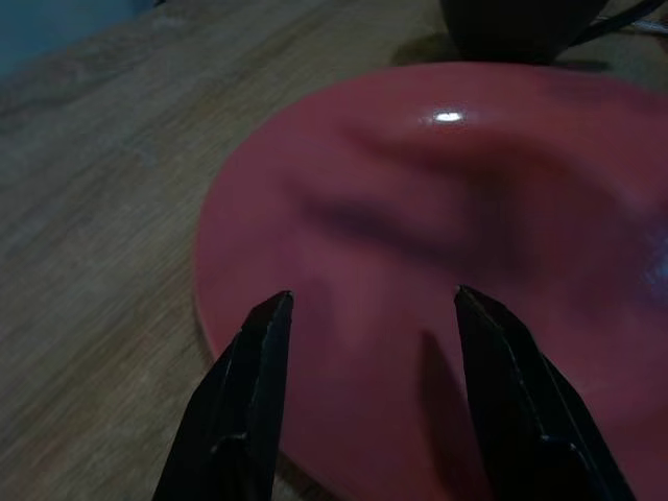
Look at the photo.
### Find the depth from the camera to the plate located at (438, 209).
16.2cm

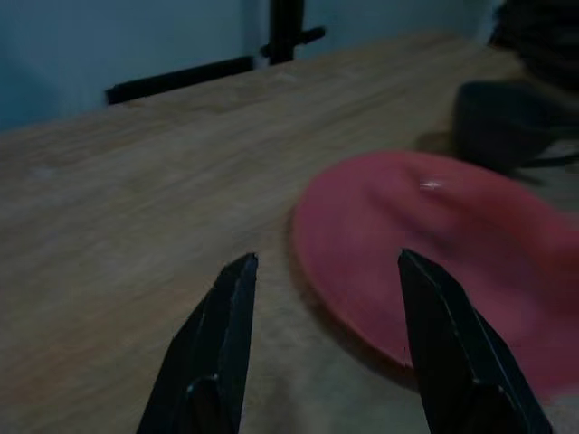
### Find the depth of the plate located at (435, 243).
26.6cm

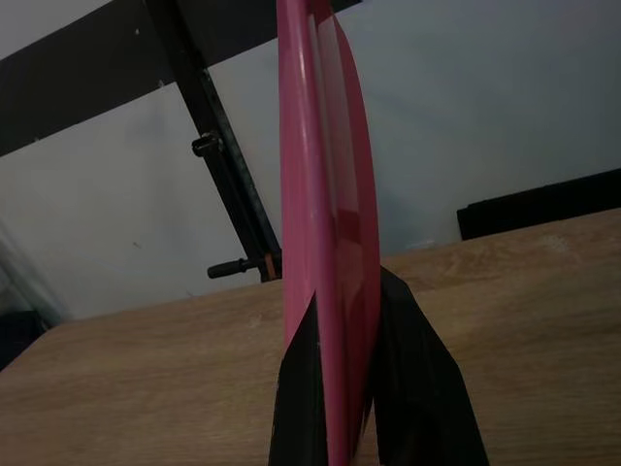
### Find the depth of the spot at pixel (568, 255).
32.8cm

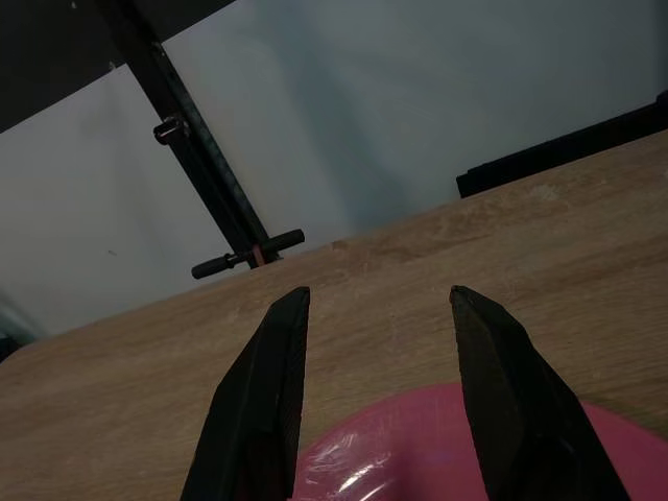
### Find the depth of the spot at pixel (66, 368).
45.7cm

